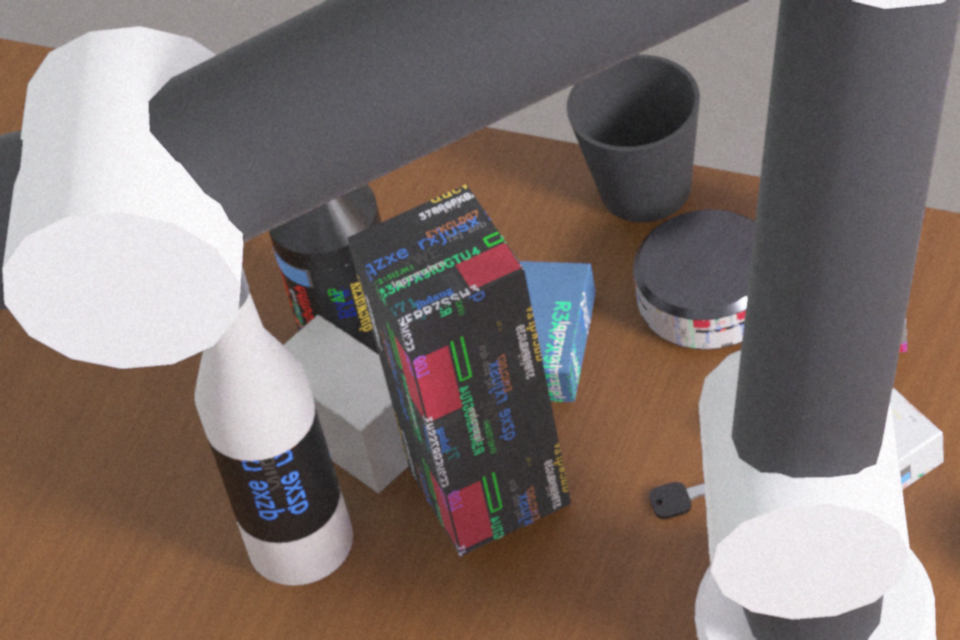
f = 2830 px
Find the distance between the cup at (635,118) and the camera.
A. 785 centimeters
B. 286 centimeters
C. 173 centimeters
D. 474 centimeters
C
Find the distance between the key at (674,499) and the camera.
A. 157 centimeters
B. 81 centimeters
C. 42 centimeters
A
Find the distance between point (95,325) and the camera.
A. 114 centimeters
B. 234 centimeters
C. 56 centimeters
A
Find the distance between the can at (696,278) and the camera.
A. 163 centimeters
B. 262 centimeters
C. 102 centimeters
A
Find the distance between the bottle at (272,452) and the camera.
A. 100 centimeters
B. 149 centimeters
B
Find the distance between point (588,266) and the camera.
A. 166 centimeters
B. 77 centimeters
C. 35 centimeters
A
what's the real distance the bottle at (272,452) to the can at (696,278)
A. 29 centimeters
B. 21 centimeters
C. 15 centimeters
D. 10 centimeters
A
From where this photo was taken, how far away is point (278,319)?
A. 171 centimeters
B. 352 centimeters
A
